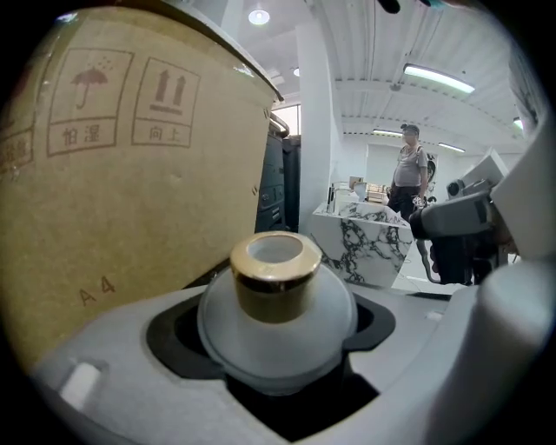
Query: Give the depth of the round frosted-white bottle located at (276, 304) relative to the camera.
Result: 6.3 cm.
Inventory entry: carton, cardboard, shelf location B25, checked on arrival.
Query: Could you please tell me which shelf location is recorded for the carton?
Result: Shelf location B25.
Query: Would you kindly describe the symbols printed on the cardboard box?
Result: The box has an umbrella with raindrops and a pair of upward arrows, each in a frame with Chinese characters below.
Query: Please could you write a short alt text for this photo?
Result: Wide-angle view of a frosted white object with a shiny gold ring beside a cardboard box, with a person standing in a bright white room behind.
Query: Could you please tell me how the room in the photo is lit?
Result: It is brightly lit, with white ceiling lights switched on overhead.
